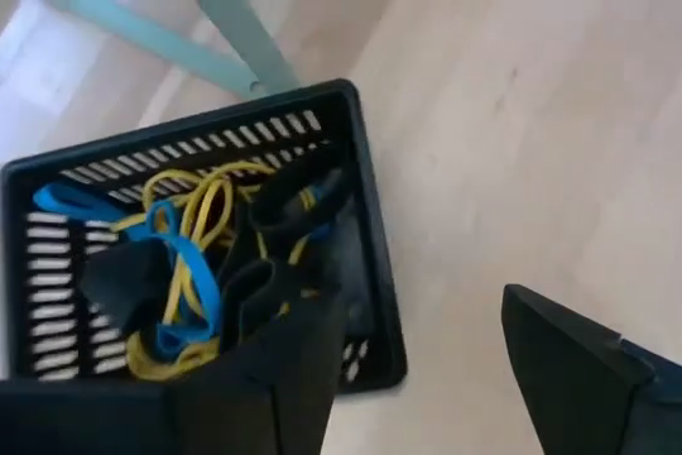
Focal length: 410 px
Left/right offset of the small black slotted plastic basket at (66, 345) with respect to the end effector in centimeters?
Answer: The sideways correction needed to align the end effector with the small black slotted plastic basket is 14.9 centimeters to the left.
How far must the end effector move forward until its tips are level with the small black slotted plastic basket in centimeters?
Answer: Along the tool axis, the small black slotted plastic basket sits beyond the tool tip by 5.2 centimeters.
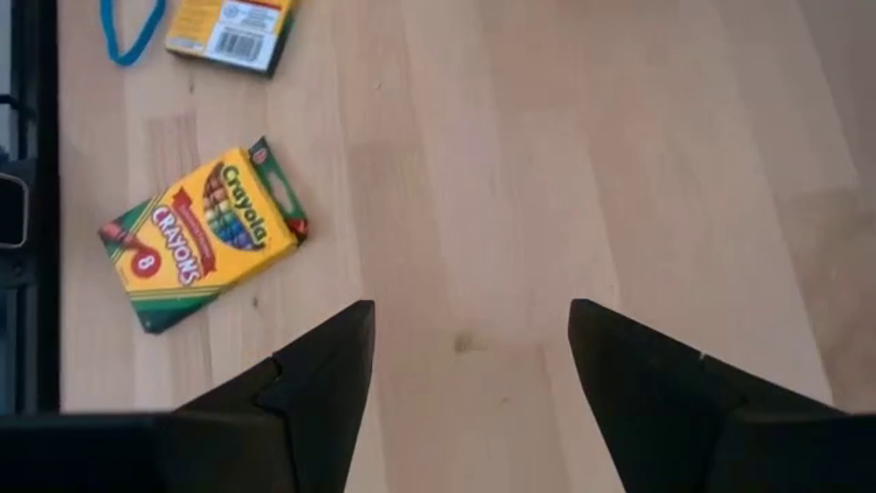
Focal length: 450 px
Left/right offset of the yellow crayon box at (214, 228) with respect to the end effector in centimeters?
Answer: The sideways correction needed to align the end effector with the yellow crayon box at (214, 228) is 13.8 centimeters to the left.
How far must the end effector move forward until its tips are level with the yellow crayon box at (214, 228) in centimeters?
Answer: Along the tool axis, the yellow crayon box at (214, 228) sits beyond the tool tip by 14.6 centimeters.
